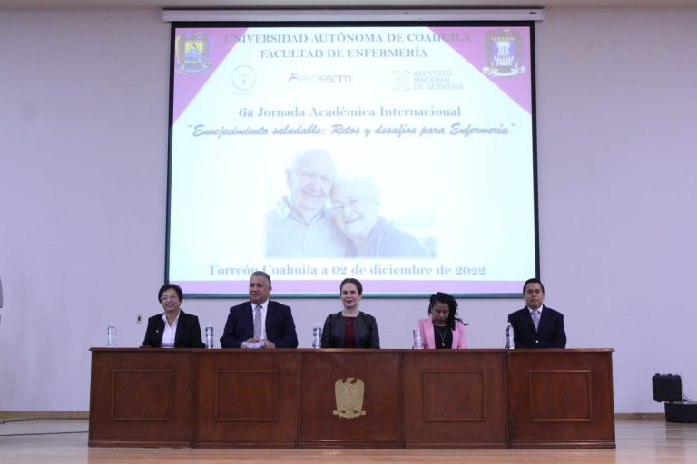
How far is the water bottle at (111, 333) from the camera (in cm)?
541.4
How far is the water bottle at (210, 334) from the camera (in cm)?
550.8
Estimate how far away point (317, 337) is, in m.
5.44
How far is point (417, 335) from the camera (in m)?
5.50
